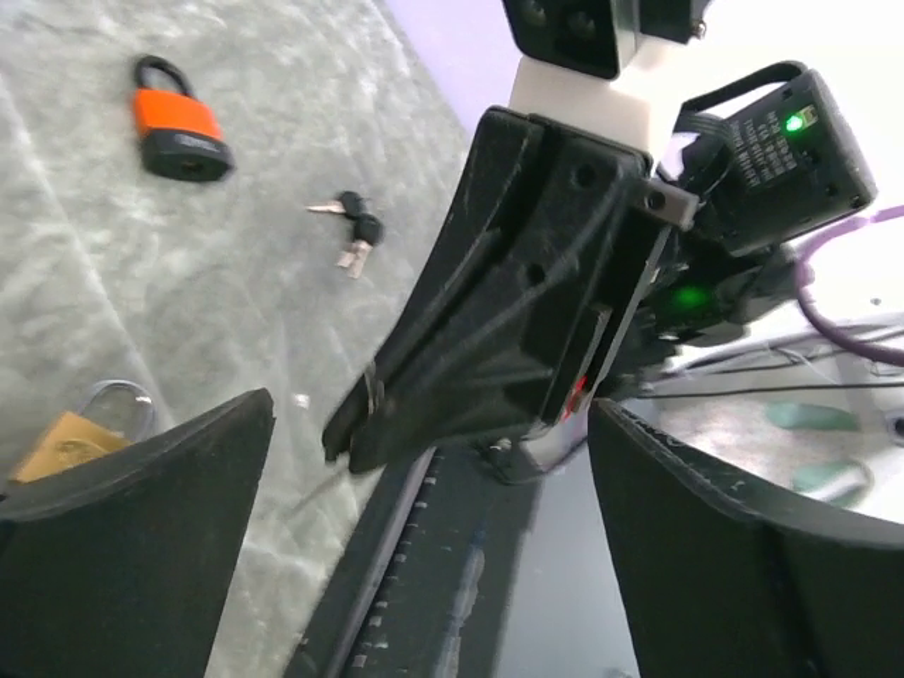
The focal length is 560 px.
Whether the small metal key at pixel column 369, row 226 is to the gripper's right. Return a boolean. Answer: False
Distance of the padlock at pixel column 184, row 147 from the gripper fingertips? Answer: 22.6 cm
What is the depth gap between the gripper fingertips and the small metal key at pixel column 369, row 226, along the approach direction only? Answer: 24.6 cm
